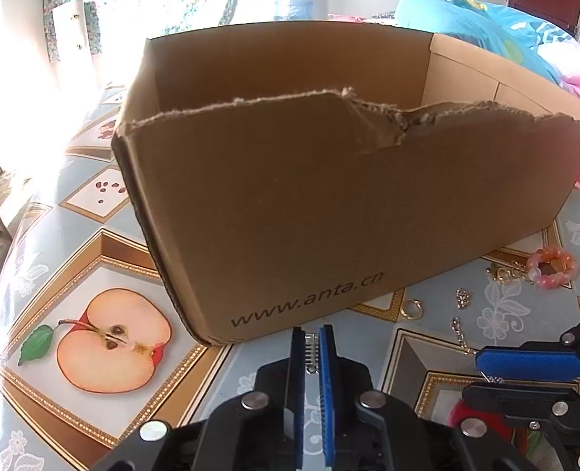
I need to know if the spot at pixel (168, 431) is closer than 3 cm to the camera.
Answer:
No.
